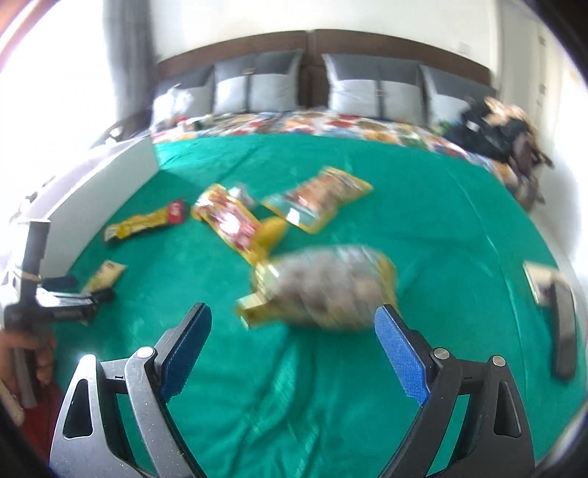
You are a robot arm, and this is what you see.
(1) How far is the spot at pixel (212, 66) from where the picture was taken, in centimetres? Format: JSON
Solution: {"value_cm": 113.4}
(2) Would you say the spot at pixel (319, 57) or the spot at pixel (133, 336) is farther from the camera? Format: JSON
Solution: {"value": "spot at pixel (319, 57)"}
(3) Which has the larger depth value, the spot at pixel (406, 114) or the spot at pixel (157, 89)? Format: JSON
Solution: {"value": "spot at pixel (157, 89)"}
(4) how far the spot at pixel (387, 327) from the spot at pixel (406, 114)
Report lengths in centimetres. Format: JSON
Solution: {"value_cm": 130.7}
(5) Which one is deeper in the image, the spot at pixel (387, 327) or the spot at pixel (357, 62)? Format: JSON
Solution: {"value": "spot at pixel (357, 62)"}
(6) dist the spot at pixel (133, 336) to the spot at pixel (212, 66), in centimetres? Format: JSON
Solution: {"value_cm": 166.6}
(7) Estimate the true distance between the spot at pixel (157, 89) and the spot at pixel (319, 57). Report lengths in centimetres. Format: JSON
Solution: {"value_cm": 123.1}
